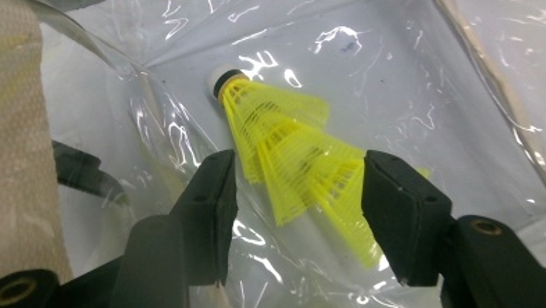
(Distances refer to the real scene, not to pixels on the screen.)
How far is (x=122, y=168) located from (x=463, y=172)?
0.238 meters

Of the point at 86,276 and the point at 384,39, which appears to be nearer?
the point at 86,276

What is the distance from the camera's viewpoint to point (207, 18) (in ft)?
0.775

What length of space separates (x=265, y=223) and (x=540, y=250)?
0.607 ft

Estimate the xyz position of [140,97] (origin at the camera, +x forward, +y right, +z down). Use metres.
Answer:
(0.217, -0.095, -0.041)

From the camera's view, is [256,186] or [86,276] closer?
[86,276]

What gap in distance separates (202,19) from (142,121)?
93 millimetres

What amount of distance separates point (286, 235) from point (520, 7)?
0.254m

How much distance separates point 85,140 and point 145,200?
6.3cm

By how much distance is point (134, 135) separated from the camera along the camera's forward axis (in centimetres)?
21.5

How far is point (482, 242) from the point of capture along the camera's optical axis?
6.1 cm

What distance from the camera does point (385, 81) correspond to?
0.224m

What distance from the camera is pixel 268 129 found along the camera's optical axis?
0.609 feet

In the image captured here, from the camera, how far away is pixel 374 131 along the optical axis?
0.216 m

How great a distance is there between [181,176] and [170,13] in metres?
0.134

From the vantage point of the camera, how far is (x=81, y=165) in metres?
0.120

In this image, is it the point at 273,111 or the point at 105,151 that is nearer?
the point at 273,111

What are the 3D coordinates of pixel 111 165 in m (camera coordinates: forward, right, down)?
(0.211, -0.113, 0.008)

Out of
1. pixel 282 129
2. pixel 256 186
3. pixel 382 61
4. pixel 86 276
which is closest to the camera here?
pixel 86 276

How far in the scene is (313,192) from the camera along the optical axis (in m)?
0.183

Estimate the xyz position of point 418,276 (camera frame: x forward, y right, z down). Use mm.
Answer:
(76, 37, 31)

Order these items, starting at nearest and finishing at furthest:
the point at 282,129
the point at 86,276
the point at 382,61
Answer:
1. the point at 86,276
2. the point at 282,129
3. the point at 382,61

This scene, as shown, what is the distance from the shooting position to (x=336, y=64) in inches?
8.95
